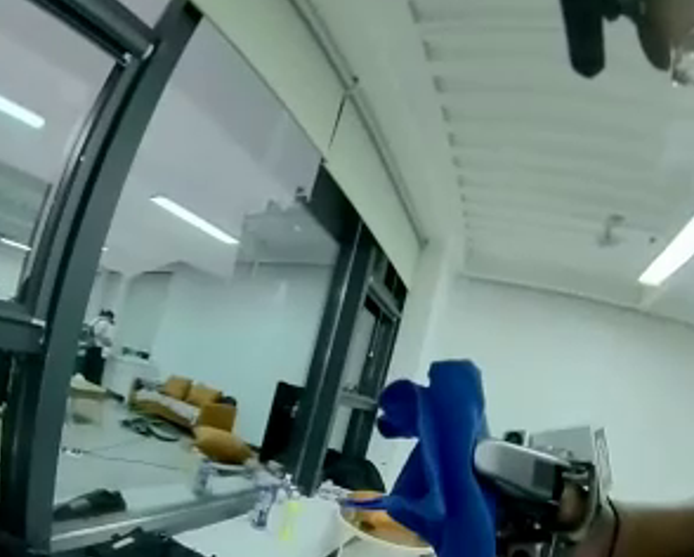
When the cloth at (x=449, y=477) and point (x=364, y=284) are compared by camera distance, the farther is point (x=364, y=284).
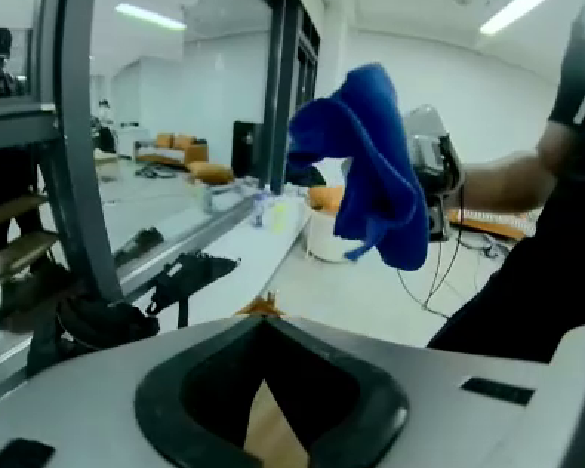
When point (x=98, y=308) and the cloth at (x=372, y=178) are compared by camera distance, the farther is point (x=98, y=308).
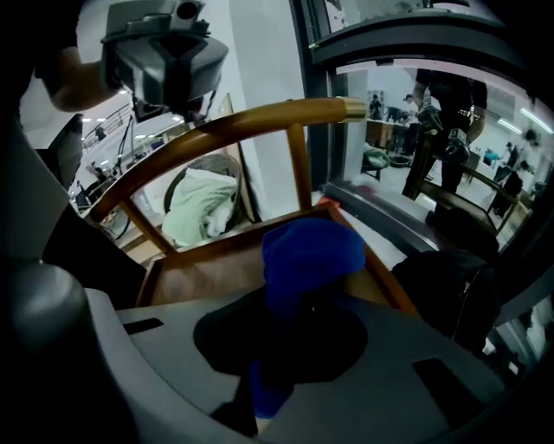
When the back rail at (x=217, y=131) and the seat at (x=209, y=282) are compared by camera distance, the farther is the seat.
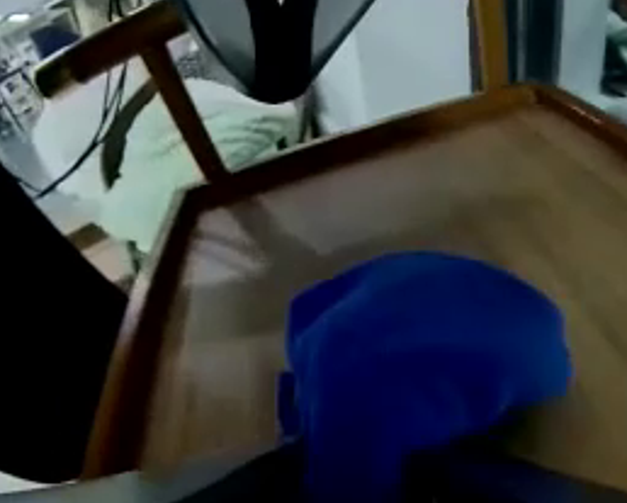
When point (x=35, y=47) and the blue cloth at (x=421, y=343) are compared by camera distance, the farther is point (x=35, y=47).
